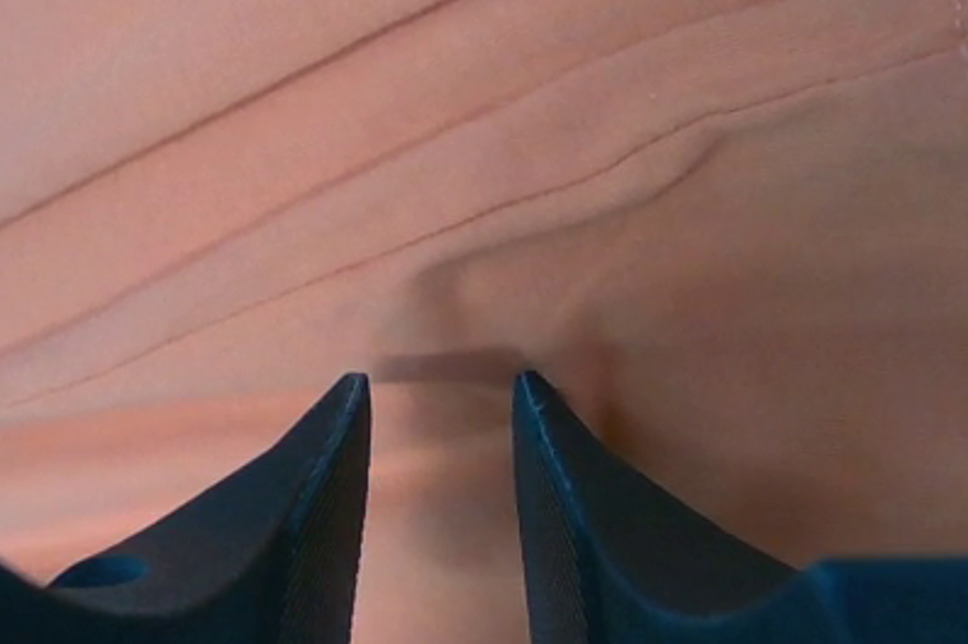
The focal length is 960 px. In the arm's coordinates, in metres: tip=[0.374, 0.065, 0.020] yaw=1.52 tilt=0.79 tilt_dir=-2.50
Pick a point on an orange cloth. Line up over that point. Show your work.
Orange cloth: pixel (186, 52)
Going straight down, the gripper lands at: (463, 380)
Error right in the image ≈ -0.055 m
Error up in the image ≈ 0.050 m
Image right, in the arm's axes = (cos(yaw), sin(yaw)) = (cos(1.52), sin(1.52)) = (0.051, 0.999)
Image up, in the arm's axes = (-sin(yaw), cos(yaw)) = (-0.999, 0.051)
Move = error right × image right + error up × image up = -0.055 × (0.051, 0.999) + 0.050 × (-0.999, 0.051) = (-0.053, -0.052) m
Target = tip + move = (0.374, 0.065) + (-0.053, -0.052) = (0.321, 0.013) m
Distance to move = √((-0.053)² + (-0.052)²) = 0.074 m
Lined up before the move (within 0.02 m)? 0.074 ≥ 0.02, so no
